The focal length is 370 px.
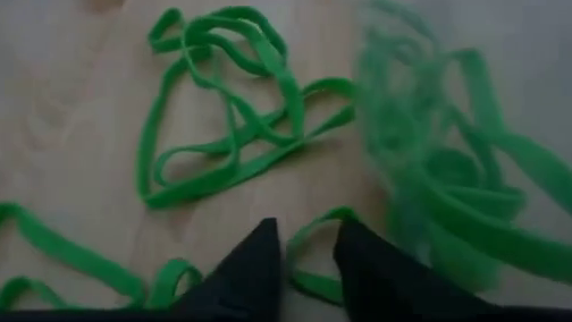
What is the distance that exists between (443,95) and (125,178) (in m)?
0.115

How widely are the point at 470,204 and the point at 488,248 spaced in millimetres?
14

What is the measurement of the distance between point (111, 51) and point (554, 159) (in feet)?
0.544

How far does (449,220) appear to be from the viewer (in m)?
0.108

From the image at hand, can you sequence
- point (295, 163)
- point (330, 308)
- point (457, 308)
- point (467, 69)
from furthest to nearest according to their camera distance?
point (467, 69) > point (295, 163) > point (330, 308) > point (457, 308)

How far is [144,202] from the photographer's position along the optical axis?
0.116m

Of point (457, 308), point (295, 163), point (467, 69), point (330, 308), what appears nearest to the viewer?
point (457, 308)

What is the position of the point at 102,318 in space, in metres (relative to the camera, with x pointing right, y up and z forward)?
(-0.018, -0.015, 0.034)

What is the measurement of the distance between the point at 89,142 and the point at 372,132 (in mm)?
98

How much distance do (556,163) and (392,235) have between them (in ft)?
0.194

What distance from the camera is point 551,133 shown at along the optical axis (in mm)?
124

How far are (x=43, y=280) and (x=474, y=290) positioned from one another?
0.404ft

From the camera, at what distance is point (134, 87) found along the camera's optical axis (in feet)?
0.458

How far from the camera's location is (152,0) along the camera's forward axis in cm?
16.9

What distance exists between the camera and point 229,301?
0.060 metres

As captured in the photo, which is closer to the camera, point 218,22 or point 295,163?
point 295,163

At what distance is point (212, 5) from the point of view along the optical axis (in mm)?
166

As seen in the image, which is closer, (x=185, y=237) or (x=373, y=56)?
(x=185, y=237)

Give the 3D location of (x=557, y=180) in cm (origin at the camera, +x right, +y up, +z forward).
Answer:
(8.4, -0.6, 11.6)

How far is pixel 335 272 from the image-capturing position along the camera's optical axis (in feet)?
0.339

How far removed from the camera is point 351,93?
0.448ft

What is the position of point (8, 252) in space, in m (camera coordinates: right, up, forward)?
(-0.087, -0.028, 0.109)
